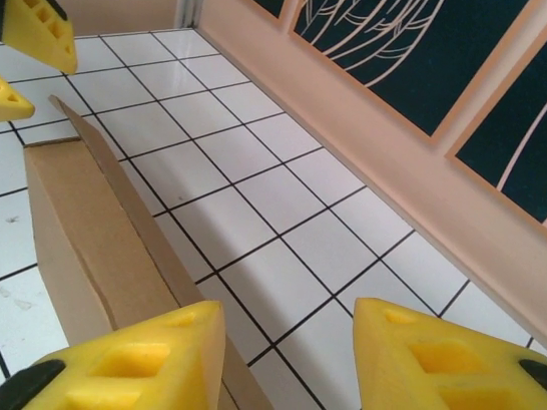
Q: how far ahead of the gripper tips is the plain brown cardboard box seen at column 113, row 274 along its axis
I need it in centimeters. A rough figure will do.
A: 11 cm.
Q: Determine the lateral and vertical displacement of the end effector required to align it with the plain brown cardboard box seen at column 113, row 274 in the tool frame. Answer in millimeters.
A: 102 mm to the left, then 86 mm down.
